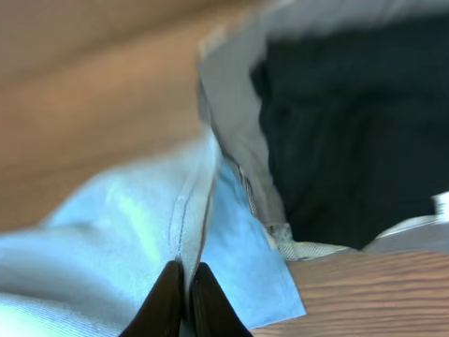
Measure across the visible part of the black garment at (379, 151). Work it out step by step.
Physical size ≈ 17.9 cm
Edge pixels: (361, 30), (391, 226)
Size in the image = √((391 − 361)² + (226 − 30)²) = 198 px
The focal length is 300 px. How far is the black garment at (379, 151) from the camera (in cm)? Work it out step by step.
Depth = focal length × physical size / size in the image = 300 × 17.9 / 198 = 27.1 cm
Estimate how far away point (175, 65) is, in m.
0.44
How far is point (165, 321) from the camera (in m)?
0.06
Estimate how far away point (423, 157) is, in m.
0.25
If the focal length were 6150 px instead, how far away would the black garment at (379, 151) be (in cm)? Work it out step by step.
Depth = focal length × physical size / size in the image = 6150 × 17.9 / 198 = 556.0 cm
